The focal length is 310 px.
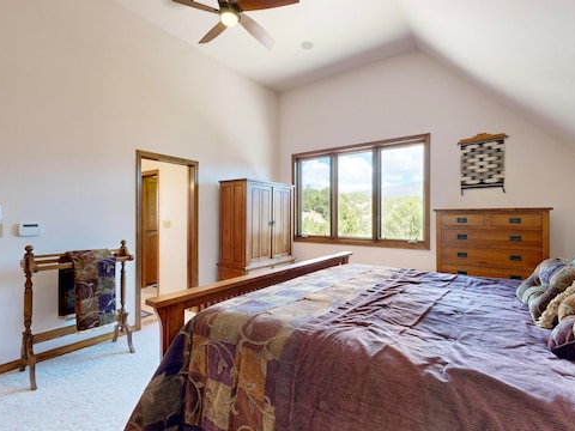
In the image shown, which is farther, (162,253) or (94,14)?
(162,253)

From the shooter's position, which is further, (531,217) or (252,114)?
(252,114)

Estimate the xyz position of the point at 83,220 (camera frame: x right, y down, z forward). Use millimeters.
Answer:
(-1964, 52, 3007)

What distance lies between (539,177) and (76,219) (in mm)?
4803

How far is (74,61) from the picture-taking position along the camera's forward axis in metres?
2.94

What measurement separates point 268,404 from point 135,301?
275 centimetres

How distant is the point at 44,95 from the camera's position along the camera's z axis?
109 inches

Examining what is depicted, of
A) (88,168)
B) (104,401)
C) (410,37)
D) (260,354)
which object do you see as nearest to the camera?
(260,354)

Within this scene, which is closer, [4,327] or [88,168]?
[4,327]

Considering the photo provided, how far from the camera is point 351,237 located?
4.66 m

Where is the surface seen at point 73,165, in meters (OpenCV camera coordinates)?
(-2.01, -0.47, 2.94)

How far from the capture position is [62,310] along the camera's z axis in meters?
2.81

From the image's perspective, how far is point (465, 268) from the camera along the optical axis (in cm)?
313

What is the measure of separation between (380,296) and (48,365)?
284 centimetres

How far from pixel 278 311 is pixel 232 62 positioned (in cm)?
399

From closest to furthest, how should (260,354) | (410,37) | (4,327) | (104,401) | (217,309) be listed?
(260,354) < (217,309) < (104,401) < (4,327) < (410,37)

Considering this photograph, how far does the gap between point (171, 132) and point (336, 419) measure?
11.7ft

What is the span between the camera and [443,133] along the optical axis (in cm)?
382

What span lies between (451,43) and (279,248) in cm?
328

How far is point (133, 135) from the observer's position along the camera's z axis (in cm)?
337

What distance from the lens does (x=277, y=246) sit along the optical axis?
4.62 metres

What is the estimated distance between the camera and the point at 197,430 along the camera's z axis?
4.52 ft

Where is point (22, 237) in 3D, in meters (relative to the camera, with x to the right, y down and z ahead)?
(-2.24, 0.19, 2.65)
